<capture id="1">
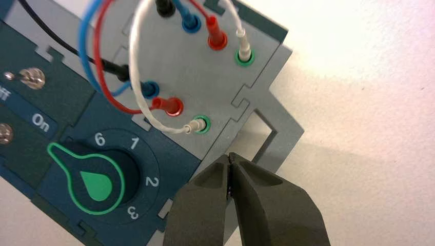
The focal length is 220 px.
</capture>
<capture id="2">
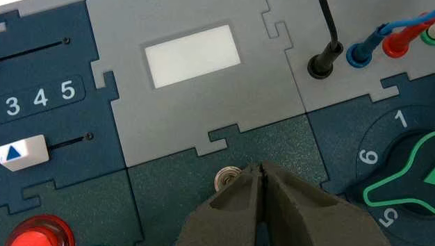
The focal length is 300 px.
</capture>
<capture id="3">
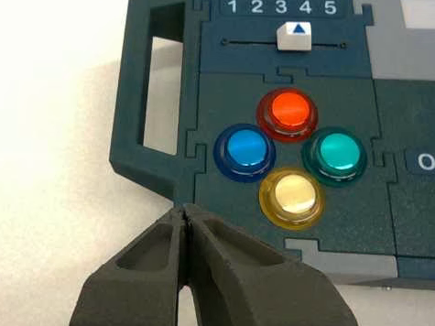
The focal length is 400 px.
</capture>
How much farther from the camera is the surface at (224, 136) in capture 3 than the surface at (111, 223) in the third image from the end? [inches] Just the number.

2.0

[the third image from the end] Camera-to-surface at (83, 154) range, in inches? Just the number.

5.9

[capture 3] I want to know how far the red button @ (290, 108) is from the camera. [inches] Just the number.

8.7

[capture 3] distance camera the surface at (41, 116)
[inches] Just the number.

12.0

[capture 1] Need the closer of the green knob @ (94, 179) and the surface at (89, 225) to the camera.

green knob @ (94, 179)

